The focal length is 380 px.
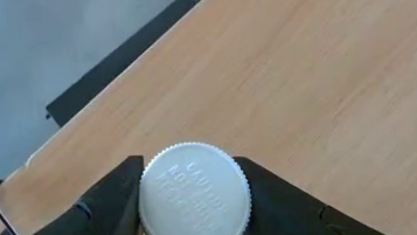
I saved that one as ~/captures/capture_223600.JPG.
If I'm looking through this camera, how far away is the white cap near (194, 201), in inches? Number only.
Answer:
3.5
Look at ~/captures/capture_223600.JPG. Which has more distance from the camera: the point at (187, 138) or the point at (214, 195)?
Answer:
point at (187, 138)
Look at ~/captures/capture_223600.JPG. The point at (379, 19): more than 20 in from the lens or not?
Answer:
No
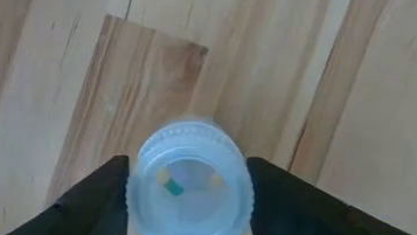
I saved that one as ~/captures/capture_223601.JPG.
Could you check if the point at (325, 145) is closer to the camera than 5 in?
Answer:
No
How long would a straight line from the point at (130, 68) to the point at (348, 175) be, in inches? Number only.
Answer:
3.8
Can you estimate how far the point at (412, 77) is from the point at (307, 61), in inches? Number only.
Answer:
1.6
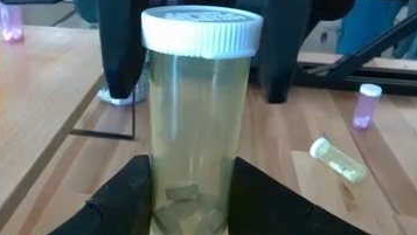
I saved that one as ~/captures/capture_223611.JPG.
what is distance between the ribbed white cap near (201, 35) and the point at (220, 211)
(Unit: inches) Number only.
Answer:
1.8
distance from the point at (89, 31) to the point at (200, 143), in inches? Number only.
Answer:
14.9
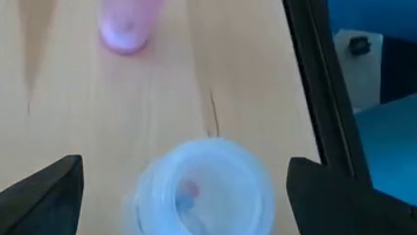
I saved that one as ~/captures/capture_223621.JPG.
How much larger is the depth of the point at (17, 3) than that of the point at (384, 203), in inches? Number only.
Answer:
2.9
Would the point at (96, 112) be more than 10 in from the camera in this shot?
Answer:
No
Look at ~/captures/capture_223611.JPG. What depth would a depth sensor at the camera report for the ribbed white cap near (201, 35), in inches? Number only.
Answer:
3.0
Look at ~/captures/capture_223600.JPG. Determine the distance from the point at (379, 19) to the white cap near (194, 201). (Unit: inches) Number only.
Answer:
5.0
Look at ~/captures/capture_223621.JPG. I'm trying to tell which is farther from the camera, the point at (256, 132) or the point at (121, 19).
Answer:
point at (256, 132)
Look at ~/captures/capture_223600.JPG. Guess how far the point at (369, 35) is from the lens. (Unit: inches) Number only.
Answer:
6.7
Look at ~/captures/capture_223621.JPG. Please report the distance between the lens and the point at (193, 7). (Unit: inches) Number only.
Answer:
7.1
